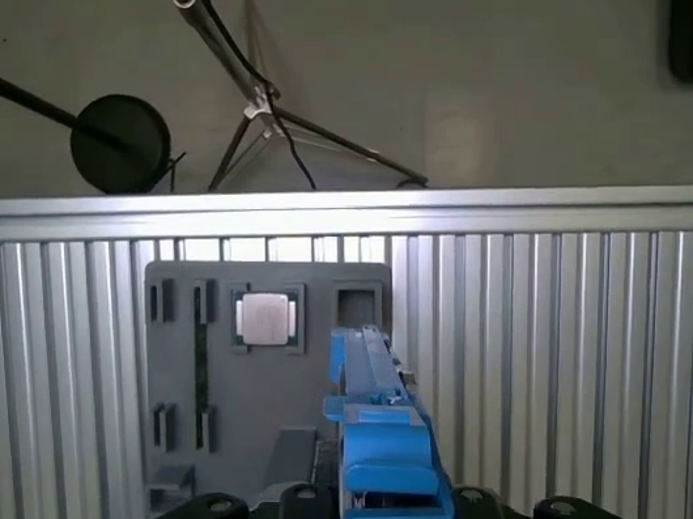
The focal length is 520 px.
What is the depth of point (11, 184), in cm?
122.4
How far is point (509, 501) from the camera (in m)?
0.45
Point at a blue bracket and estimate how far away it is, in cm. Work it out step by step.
Location: (396, 503)
Endpoints: (340, 469), (438, 456)
Size in the image = √((438 - 340)² + (469 - 456)²) = 99 px
True size ≈ 2.2 cm
Depth = focal length × true size / size in the image = 520 × 2.2 / 99 = 11.6 cm
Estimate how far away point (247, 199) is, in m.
0.44
